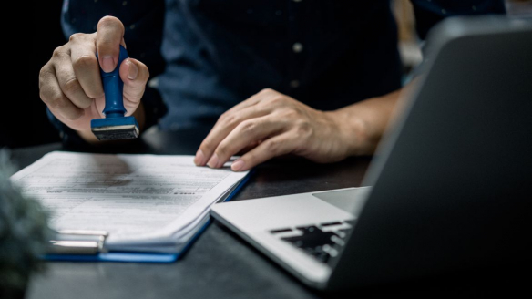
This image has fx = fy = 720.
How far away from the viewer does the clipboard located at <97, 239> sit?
68.4 cm
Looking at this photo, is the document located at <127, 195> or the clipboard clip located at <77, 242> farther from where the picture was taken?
the document
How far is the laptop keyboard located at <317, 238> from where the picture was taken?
66.4 cm
